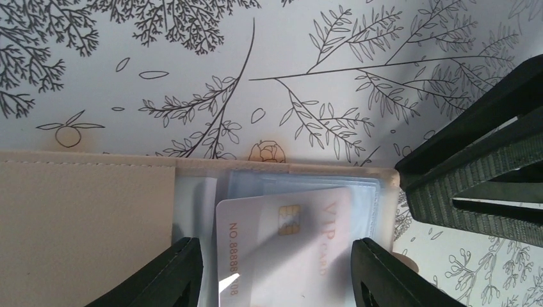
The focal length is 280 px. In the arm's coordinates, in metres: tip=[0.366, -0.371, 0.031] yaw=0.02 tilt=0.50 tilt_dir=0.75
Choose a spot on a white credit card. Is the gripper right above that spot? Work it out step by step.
White credit card: pixel (283, 231)
Spot straight below the gripper: (264, 237)
Error right in the picture ≈ 0.009 m
Error up in the picture ≈ 0.002 m
Picture right, in the arm's axes = (cos(yaw), sin(yaw)) = (cos(0.02), sin(0.02)) = (1.000, 0.020)
Picture up, in the arm's axes = (-sin(yaw), cos(yaw)) = (-0.020, 1.000)
Move = error right × picture right + error up × picture up = 0.009 × (1.000, 0.020) + 0.002 × (-0.020, 1.000) = (0.009, 0.002) m
Goal = tip + move = (0.366, -0.371) + (0.009, 0.002) = (0.375, -0.369) m
Length of the move = √(0.009² + 0.002²) = 0.009 m
Lined up (within 0.02 m)? 0.009 < 0.02, so yes
